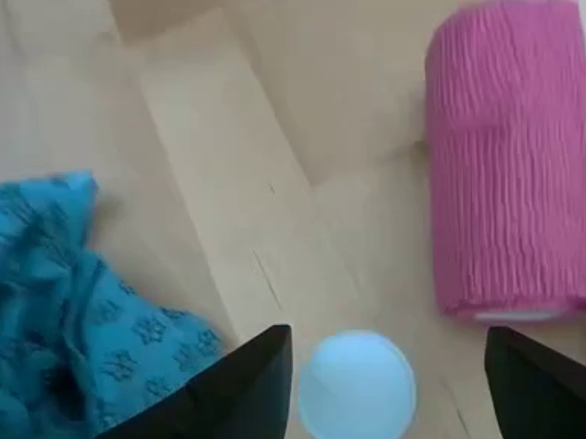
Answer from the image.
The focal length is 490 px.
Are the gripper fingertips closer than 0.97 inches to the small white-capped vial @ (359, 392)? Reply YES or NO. YES
